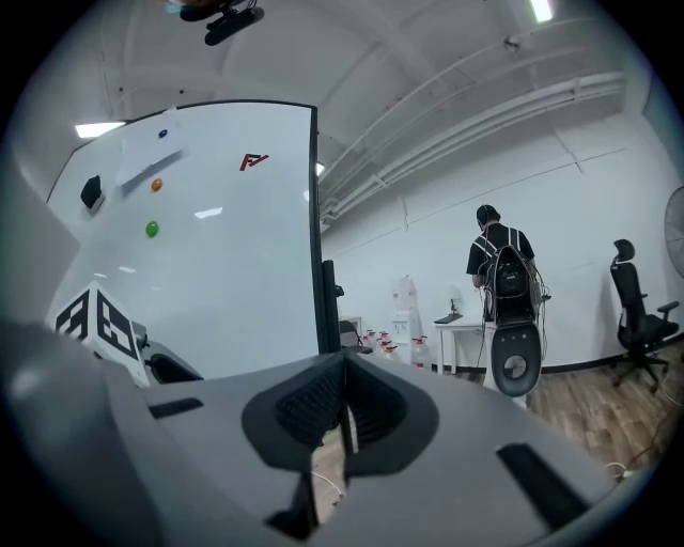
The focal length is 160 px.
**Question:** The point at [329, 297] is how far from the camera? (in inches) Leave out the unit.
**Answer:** 11.7

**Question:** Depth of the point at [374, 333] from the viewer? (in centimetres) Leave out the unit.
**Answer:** 255.5

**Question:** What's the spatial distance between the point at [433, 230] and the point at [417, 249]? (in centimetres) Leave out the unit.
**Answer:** 37.2

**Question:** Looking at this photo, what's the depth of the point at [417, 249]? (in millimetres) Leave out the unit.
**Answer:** 2324

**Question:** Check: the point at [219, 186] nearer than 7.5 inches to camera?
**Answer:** no

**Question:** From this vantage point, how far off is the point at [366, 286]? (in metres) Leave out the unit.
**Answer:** 3.035

